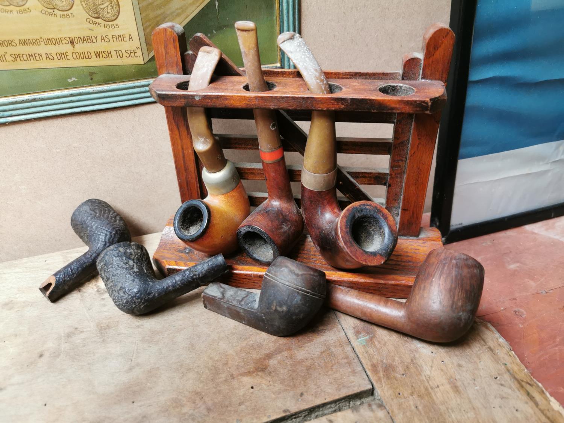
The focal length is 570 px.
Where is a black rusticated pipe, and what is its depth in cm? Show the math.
Pixel: (143, 279)
Opposite edges: (100, 276), (224, 273)
Span in the image = √((224 − 100)² + (276 − 273)²) = 124 px
True span ≈ 7.8 cm
Distance = focal length × true span ÷ span in the image = 570 × 7.8 ÷ 124 = 35.9 cm
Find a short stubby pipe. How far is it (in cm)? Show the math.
Pixel: (425, 301)
Opposite edges: (331, 308), (482, 287)
Span in the image = √((482 − 331)² + (308 − 287)²) = 152 px
True span ≈ 8.6 cm
Distance = focal length × true span ÷ span in the image = 570 × 8.6 ÷ 152 = 32.2 cm
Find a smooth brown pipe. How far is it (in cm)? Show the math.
Pixel: (281, 200)
Opposite edges: (252, 22), (276, 256)
Span in the image = √((276 − 252)² + (256 − 22)²) = 235 px
True span ≈ 14.8 cm
Distance = focal length × true span ÷ span in the image = 570 × 14.8 ÷ 235 = 35.9 cm
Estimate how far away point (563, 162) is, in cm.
47.3
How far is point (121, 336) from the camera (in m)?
0.347
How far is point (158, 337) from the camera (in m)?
0.346
